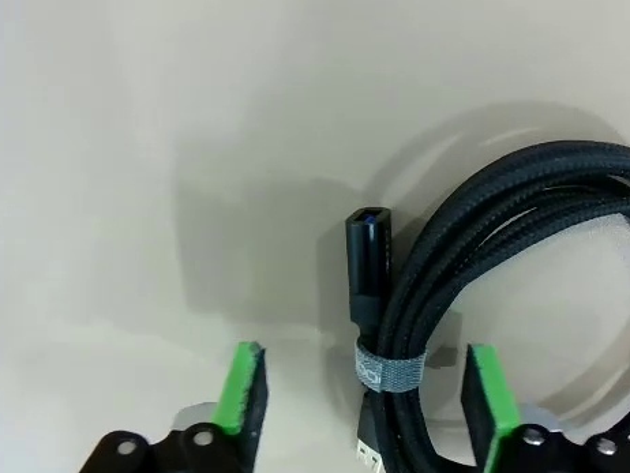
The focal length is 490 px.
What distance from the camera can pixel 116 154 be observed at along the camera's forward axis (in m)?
0.138

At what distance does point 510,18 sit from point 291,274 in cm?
9.8

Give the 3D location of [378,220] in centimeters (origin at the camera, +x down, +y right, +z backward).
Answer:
(-0.4, 1.7, -12.9)

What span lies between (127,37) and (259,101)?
1.69 inches

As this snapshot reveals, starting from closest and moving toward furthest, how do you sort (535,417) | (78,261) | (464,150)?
(535,417), (464,150), (78,261)

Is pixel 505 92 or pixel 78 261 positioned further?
pixel 78 261

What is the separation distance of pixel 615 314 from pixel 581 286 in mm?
21

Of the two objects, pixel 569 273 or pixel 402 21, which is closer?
pixel 402 21

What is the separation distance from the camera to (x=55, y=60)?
0.418ft

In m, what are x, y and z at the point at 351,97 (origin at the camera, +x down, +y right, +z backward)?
(-0.037, 0.009, -0.128)

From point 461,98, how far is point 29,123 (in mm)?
131

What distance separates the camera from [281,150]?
13.5 centimetres

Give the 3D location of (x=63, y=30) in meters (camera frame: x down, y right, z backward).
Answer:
(-0.059, -0.075, -0.124)

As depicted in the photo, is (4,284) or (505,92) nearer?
(505,92)

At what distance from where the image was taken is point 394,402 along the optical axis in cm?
14.1

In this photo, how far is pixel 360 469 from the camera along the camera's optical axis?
0.186 metres

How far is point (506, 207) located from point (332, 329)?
6.8 cm

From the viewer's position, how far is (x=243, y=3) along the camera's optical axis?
119mm

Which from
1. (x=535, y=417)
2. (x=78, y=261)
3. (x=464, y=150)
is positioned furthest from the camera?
(x=78, y=261)

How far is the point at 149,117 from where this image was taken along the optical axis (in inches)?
5.25

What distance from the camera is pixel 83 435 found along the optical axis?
19.1 centimetres

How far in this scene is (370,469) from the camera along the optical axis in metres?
0.185

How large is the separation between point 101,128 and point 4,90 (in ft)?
0.128
